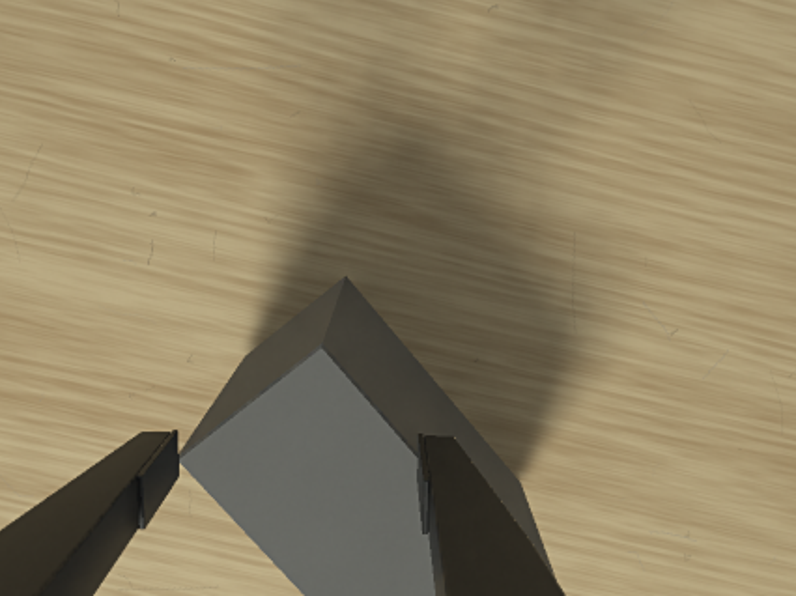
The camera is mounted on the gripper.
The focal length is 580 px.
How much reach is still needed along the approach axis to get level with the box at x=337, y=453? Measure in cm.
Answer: About 0.9 cm along the axis.
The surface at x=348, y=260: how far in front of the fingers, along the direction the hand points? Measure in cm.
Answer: About 8.5 cm along the axis.
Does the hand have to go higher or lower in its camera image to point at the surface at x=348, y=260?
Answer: Up, in the image.
